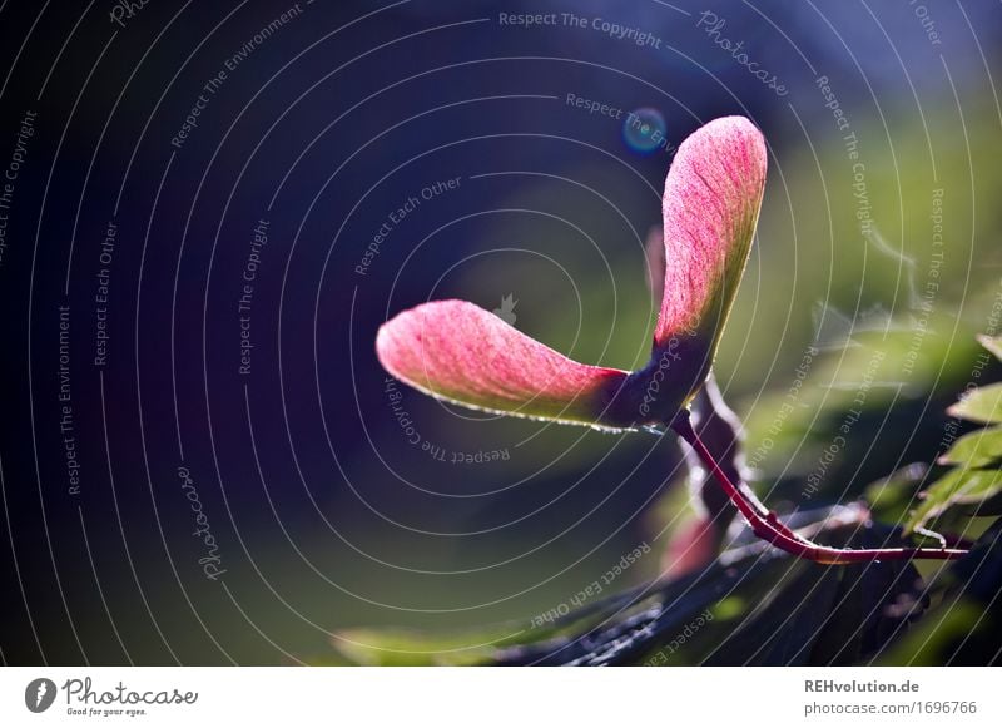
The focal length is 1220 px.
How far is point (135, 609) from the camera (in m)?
0.09
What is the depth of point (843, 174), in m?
0.09
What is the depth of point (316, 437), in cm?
9.3
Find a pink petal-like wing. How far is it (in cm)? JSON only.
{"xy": [491, 366], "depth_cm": 7.2}
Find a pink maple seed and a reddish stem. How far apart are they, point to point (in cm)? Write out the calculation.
Pink maple seed: at (676, 352), depth ≈ 7.5 cm
Reddish stem: at (784, 533), depth ≈ 8.0 cm
Offset in the image plane ≈ 1.4 cm
Depth offset = 8.0 − 7.5 = 0.5 cm
Straight-line distance = √(offset in the image plane² + depth offset²) = √(1.4² + 0.5²) = 1.5 cm
